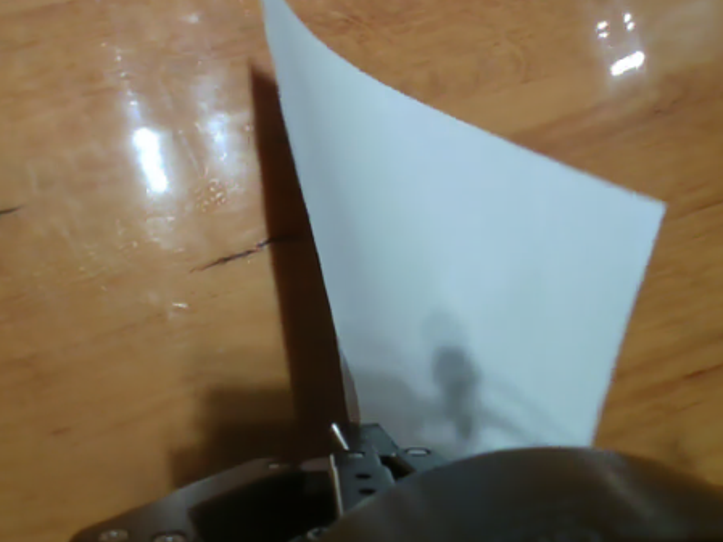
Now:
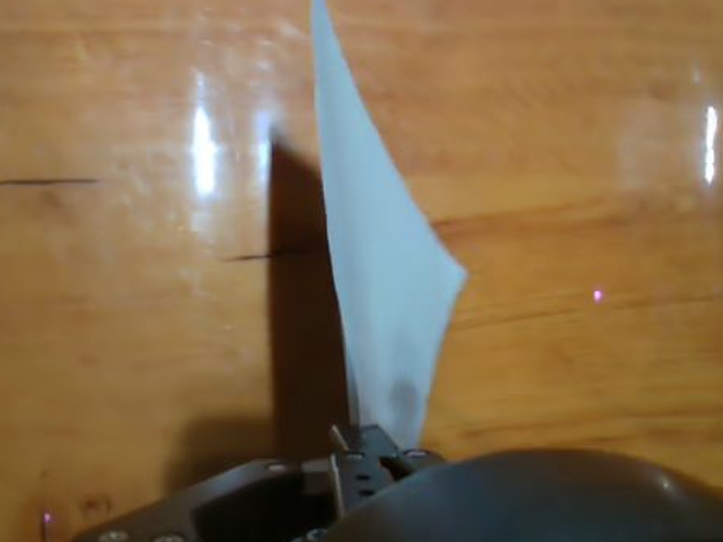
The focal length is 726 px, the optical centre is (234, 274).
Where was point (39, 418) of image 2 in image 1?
[15, 518]
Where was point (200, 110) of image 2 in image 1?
[124, 92]
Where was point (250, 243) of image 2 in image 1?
[225, 241]
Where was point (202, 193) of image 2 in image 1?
[151, 194]
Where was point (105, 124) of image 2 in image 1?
[10, 137]
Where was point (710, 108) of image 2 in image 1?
out of view
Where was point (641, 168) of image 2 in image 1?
[673, 40]
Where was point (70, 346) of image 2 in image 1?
[32, 420]
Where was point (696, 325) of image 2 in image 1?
out of view
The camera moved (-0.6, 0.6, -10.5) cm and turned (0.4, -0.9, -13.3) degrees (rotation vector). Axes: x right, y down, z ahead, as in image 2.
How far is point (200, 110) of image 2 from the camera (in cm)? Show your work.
Match in image 1: (124, 92)
Lens distortion: small
Corrected for the turn = (124, 92) rotated by (-0.4, 0.9, 13.3) degrees = (180, 79)
Parallax in y = 79 − 110 = -31 px
Pixels from centre = 79 − 274 = -195 px
Depth = (focal length × move down − pixels from centre × move ahead) / parallax = (726 × 0.6 − (-195) × (-10.5)) / (-31) = (435.6 − 2047.5) / (-31) = -1611.9 / (-31) = 52.0 cm
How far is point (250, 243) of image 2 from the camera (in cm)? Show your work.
Match in image 1: (225, 241)
Lens distortion: small
Corrected for the turn = (225, 241) rotated by (-0.4, 0.9, 13.3) degrees = (244, 246)
Parallax in x = 244 − 250 = -6 px, too small to triangulate
Depth by eye ≈ 51.8 cm
